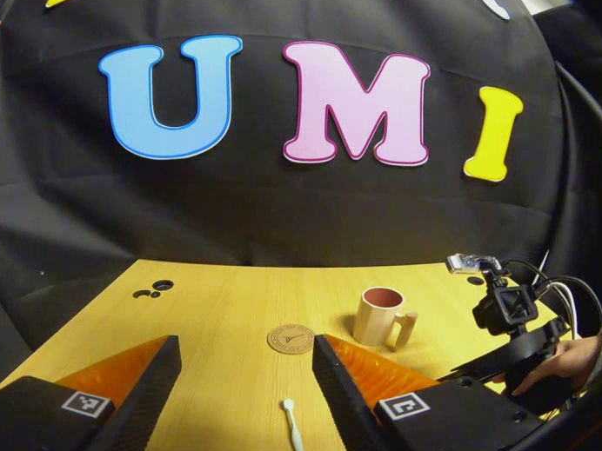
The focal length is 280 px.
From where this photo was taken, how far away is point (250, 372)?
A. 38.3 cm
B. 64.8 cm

A. 38.3 cm

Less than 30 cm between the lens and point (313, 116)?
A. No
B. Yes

A. No

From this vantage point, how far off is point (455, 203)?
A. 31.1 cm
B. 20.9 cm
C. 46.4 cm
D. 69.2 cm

D. 69.2 cm

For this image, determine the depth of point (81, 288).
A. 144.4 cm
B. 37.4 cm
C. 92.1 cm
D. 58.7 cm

D. 58.7 cm

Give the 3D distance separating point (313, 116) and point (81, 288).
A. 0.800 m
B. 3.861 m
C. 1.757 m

A. 0.800 m

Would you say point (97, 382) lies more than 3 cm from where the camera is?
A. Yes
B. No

A. Yes

